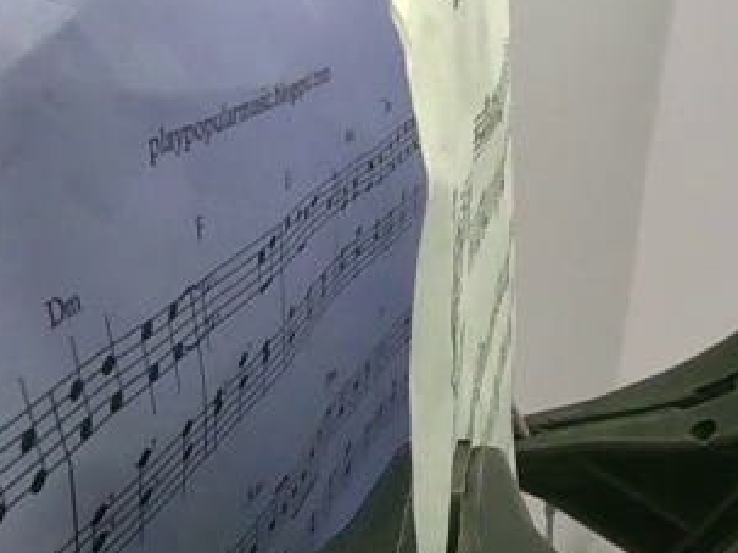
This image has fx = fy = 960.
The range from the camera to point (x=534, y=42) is 87.4 cm.
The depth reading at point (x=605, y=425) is 33.2 cm.
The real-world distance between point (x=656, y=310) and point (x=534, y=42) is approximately 35.0 cm.
